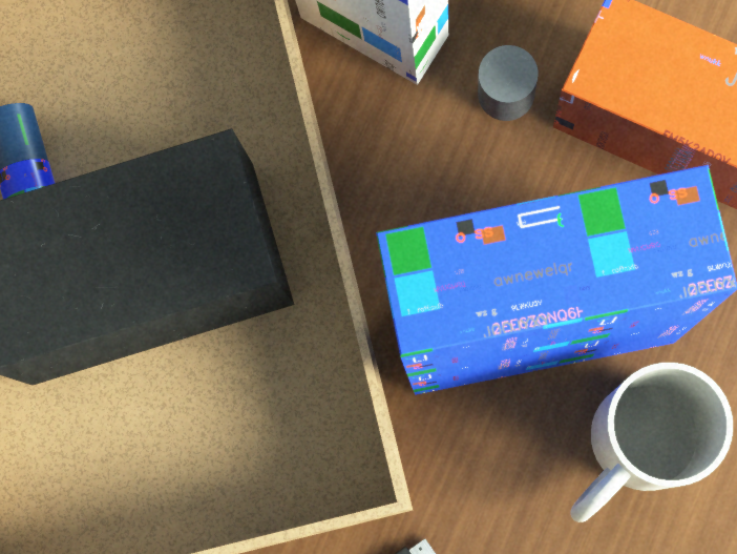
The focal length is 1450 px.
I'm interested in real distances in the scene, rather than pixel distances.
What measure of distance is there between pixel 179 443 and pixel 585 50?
1.104 feet

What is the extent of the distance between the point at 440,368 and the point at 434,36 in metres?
0.226

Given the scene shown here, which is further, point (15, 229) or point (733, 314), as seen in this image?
point (733, 314)

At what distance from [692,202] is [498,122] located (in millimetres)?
246

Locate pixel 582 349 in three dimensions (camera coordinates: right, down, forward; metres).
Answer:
(0.119, 0.040, 0.807)

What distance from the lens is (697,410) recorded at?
840 mm

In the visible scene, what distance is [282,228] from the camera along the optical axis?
90.1 centimetres

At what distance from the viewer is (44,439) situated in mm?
888

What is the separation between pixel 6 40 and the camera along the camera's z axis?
3.062ft

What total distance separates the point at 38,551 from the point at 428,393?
10.05 inches

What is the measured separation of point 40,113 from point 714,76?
41.8cm

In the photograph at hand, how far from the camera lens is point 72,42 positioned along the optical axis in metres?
0.930

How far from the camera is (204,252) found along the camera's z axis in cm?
81.4

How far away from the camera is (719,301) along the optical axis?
27.80 inches

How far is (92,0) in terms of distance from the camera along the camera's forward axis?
93.4 centimetres

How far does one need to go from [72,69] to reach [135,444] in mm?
243

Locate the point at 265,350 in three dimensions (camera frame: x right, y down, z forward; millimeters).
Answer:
(-63, 45, 889)

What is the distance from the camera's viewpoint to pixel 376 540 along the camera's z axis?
2.848 feet

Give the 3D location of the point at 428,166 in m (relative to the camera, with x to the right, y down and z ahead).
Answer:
(0.038, -0.069, 0.904)
